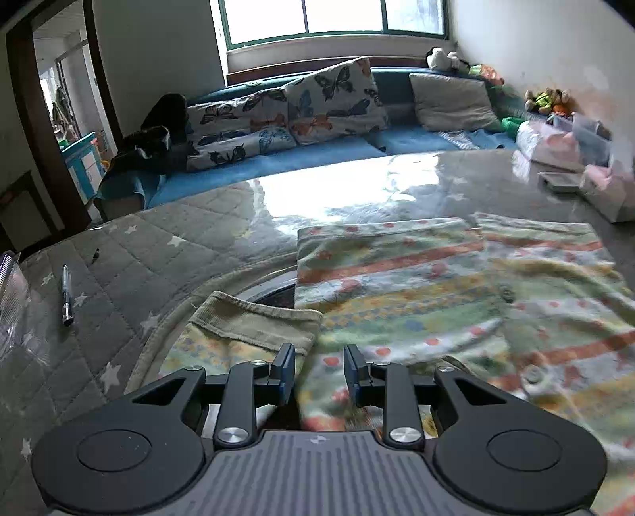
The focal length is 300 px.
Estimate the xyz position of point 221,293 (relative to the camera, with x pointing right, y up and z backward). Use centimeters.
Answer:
(-8.0, -1.1, -23.1)

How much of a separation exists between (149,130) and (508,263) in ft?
4.91

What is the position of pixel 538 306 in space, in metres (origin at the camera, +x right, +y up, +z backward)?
(0.172, -0.021, -0.184)

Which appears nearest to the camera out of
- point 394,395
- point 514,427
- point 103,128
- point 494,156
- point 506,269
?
point 514,427

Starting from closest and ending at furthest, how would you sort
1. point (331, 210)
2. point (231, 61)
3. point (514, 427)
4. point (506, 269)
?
point (514, 427), point (506, 269), point (331, 210), point (231, 61)

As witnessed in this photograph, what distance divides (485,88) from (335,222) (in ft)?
7.20

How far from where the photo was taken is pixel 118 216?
3.495 feet

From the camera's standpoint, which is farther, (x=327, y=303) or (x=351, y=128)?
(x=351, y=128)

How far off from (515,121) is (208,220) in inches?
78.88

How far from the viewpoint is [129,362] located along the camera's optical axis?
0.630 ft

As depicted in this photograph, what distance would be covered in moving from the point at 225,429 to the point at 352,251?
0.21 metres

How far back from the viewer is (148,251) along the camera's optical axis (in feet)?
0.99

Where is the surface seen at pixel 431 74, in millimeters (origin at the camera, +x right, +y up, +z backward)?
(769, 1404, -1552)

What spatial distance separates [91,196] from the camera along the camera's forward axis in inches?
96.33

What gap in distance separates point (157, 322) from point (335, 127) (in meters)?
1.59

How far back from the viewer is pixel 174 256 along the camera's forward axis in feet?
0.94

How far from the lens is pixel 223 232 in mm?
310

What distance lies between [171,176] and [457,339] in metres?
1.61

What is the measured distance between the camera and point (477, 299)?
20.3 cm

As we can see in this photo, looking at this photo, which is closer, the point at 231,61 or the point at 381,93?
the point at 381,93

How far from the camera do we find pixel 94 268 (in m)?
0.29

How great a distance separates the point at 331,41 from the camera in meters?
1.89

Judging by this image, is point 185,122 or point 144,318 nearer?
point 144,318
